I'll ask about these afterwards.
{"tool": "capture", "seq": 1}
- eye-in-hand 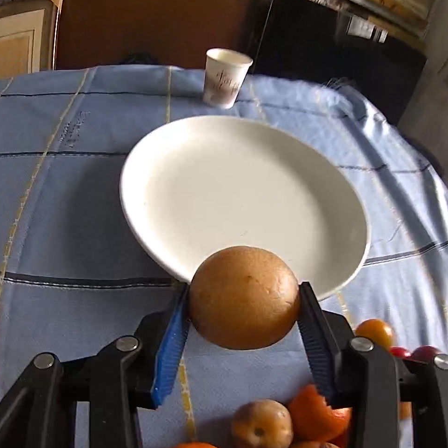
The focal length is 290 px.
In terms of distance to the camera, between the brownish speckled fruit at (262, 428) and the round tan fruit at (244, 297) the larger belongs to the brownish speckled fruit.
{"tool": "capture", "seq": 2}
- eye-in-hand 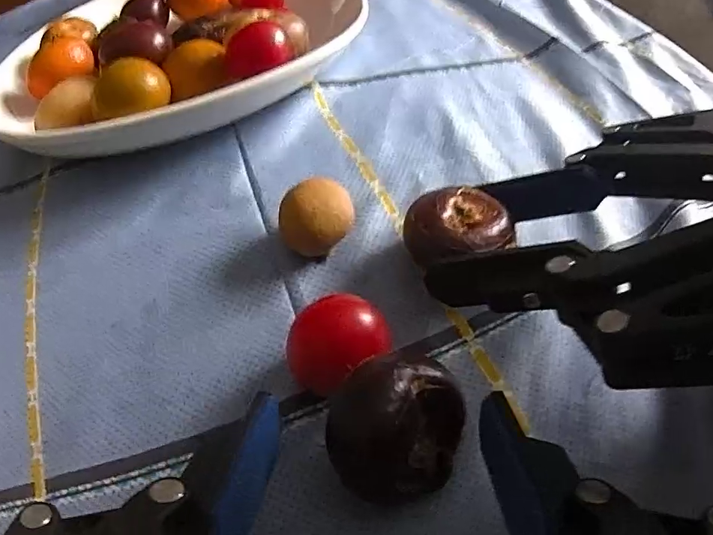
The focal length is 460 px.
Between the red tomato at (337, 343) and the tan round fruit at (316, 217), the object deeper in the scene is the tan round fruit.
